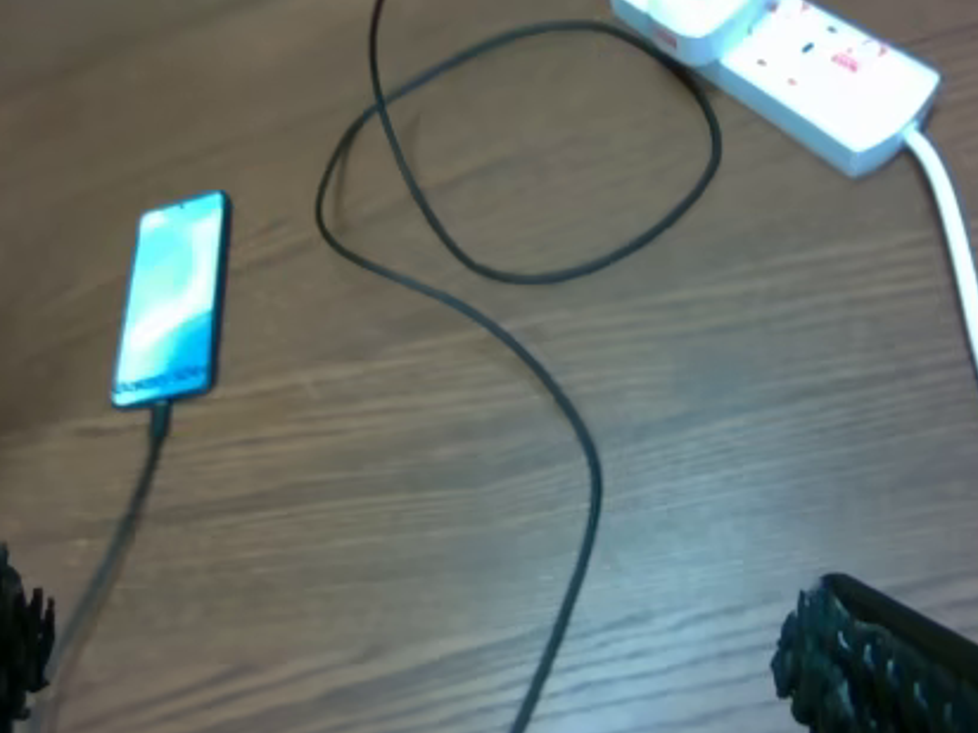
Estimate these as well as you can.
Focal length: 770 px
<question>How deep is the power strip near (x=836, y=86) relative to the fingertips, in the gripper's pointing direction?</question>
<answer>around 34.8 cm</answer>
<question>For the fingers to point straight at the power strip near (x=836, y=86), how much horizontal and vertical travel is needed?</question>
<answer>21.0 cm to the right, 2.0 cm up</answer>
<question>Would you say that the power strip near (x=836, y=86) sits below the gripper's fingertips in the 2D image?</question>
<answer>no</answer>
